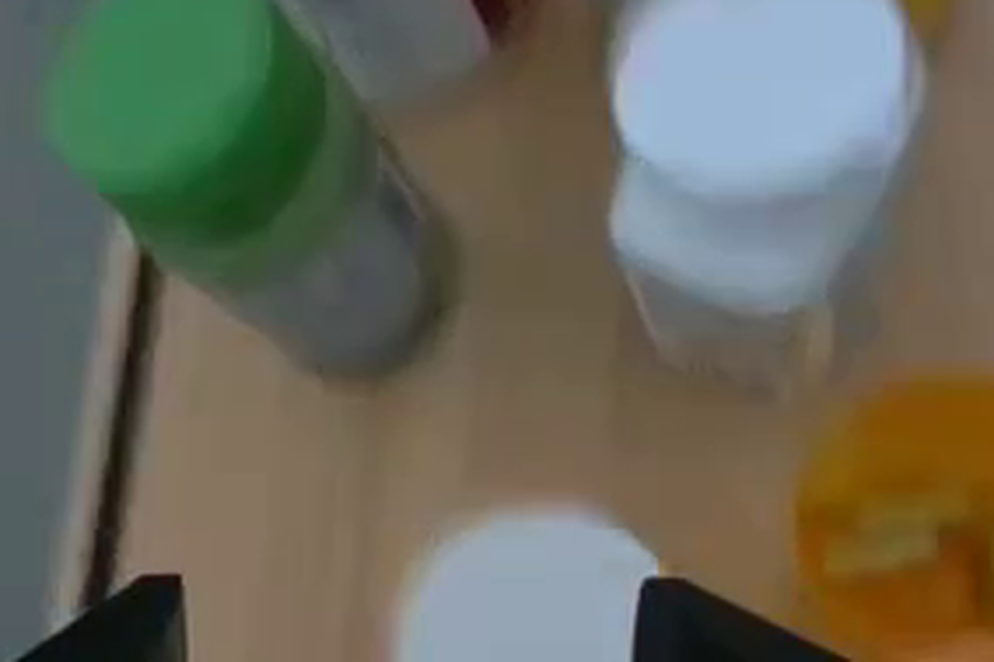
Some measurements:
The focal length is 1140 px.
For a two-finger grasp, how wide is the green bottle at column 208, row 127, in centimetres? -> 4.5
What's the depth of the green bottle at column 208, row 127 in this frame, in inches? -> 7.0
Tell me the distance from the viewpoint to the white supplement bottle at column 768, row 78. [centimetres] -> 15.5
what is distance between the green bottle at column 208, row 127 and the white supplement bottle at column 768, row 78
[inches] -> 3.3
